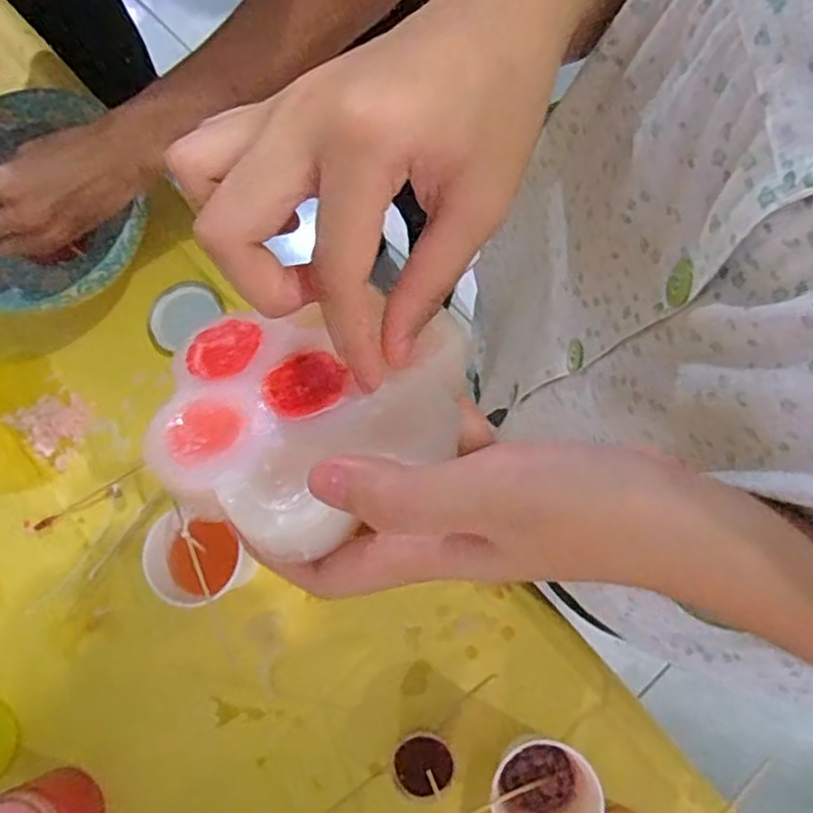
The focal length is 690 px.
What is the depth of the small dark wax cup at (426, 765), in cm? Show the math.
Edges: (422, 732), (422, 798)
Actual size ≈ 4.9 cm
Size in pixels = 798 − 732 = 66 px
Distance from the camera = focal length × actual size / size in pixels = 690 × 4.9 / 66 = 51.2 cm
